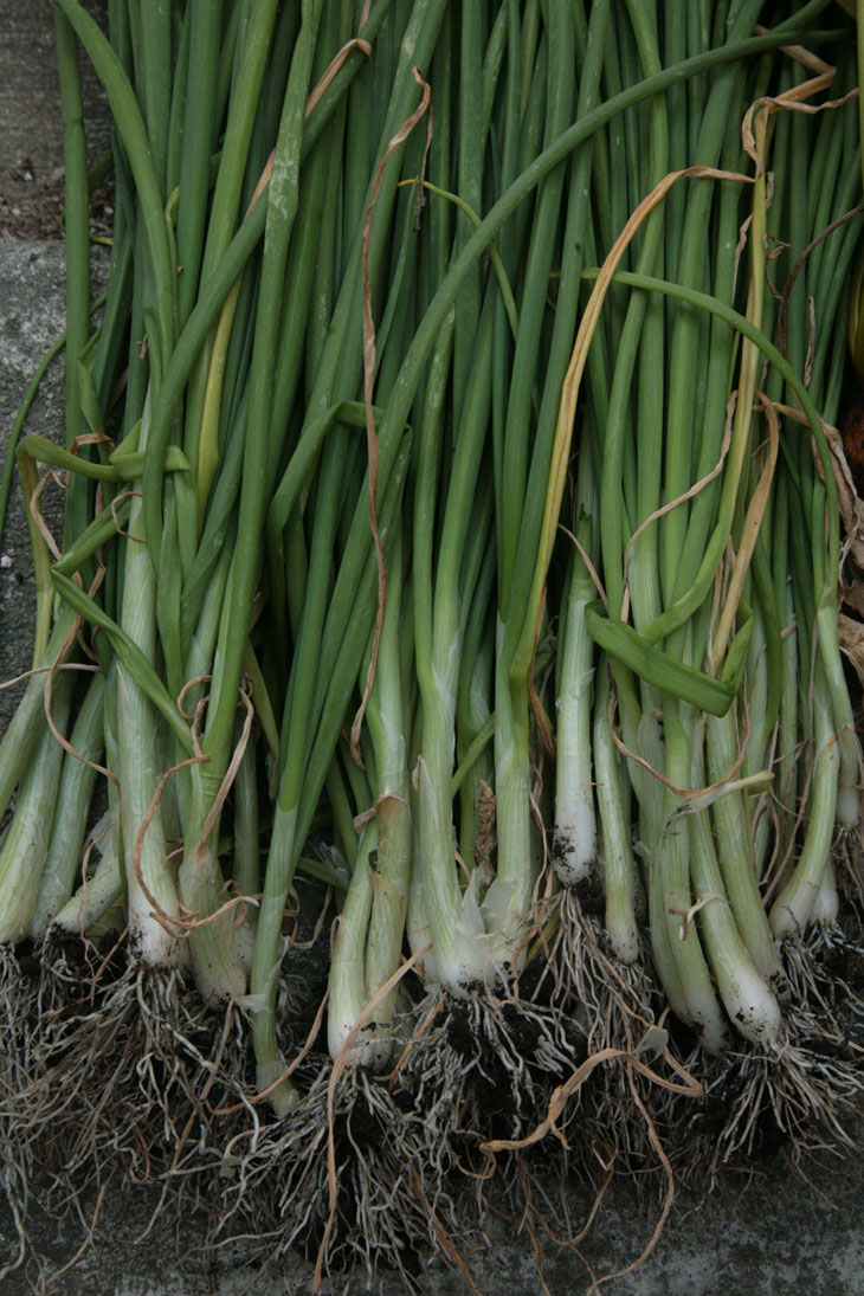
Is the camera more than 50 cm away from the green onion stalk at pixel (374,869)? Write 1 for yes and 0 for no.
0
What's the depth to the spot at pixel (498,58)? (Unit: cm)
Roughly 30.9 cm
Tell me how far into the scene the spot at pixel (791,191) sits, measured from the camera. (Unit: cm)
Roughly 32.5 cm
More than 59 cm between the camera and the spot at pixel (504,1004)? Write 1 for yes and 0 for no.
0
Distance of the spot at pixel (359,105) from the lens? (Unit: cm)
Roughly 31.1 cm
need distance the spot at pixel (359,105) to the green onion stalk at pixel (374,869)
(Unit: cm)
Roughly 19.4 cm
Not the pixel distance, the real one: how far is the spot at pixel (504,1004) from the spot at pixel (498,58)? (Unit: cm)
Roughly 23.6 cm
